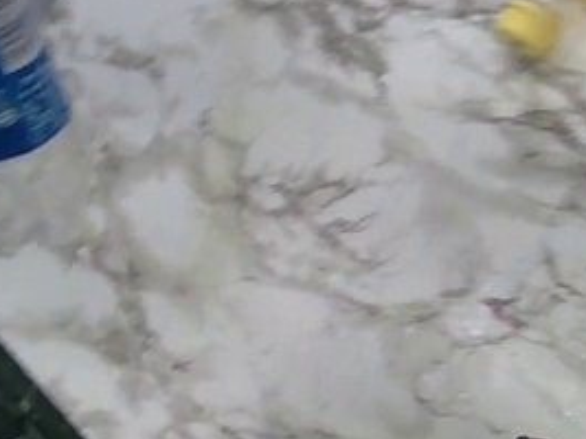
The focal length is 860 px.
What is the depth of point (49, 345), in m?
0.599
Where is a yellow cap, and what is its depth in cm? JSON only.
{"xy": [527, 20], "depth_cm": 44.9}
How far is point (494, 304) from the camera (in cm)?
44.1
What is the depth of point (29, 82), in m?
0.284
